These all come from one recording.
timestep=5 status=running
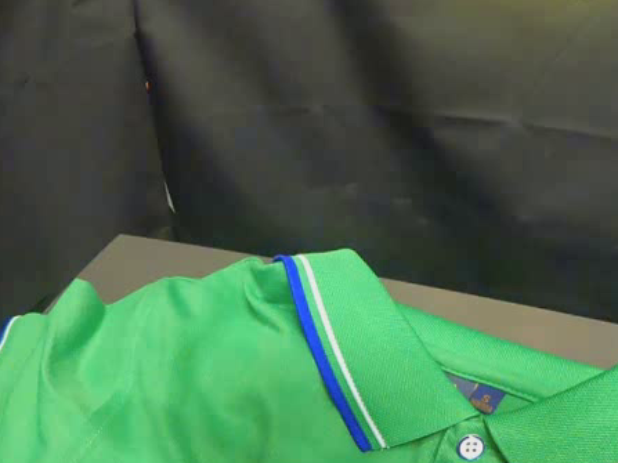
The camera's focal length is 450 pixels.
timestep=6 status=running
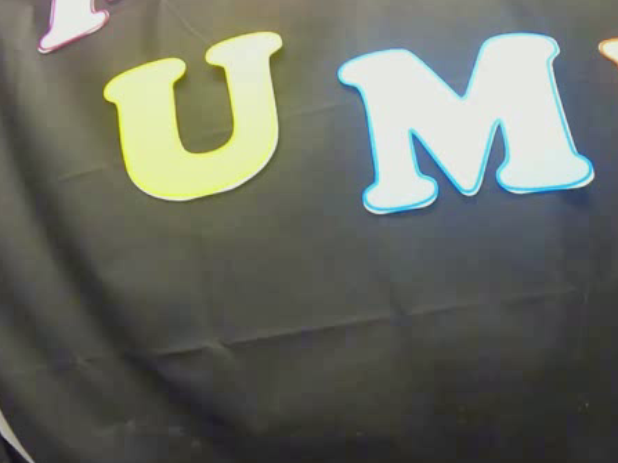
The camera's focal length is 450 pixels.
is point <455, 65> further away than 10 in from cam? yes
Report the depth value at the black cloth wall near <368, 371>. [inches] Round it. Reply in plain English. The range from the camera to the black cloth wall near <368, 371> is 27 in.
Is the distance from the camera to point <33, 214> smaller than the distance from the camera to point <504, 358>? no
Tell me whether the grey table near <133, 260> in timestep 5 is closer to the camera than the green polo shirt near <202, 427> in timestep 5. no
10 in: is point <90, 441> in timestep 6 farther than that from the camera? yes
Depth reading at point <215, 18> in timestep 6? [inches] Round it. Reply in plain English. Point <215, 18> in timestep 6 appears at a camera distance of 29 in.
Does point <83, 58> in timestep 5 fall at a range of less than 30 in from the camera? yes
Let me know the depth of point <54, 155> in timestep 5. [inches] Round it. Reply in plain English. The depth of point <54, 155> in timestep 5 is 23 in.
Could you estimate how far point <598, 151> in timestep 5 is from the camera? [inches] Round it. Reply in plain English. The depth at point <598, 151> in timestep 5 is 23 in.
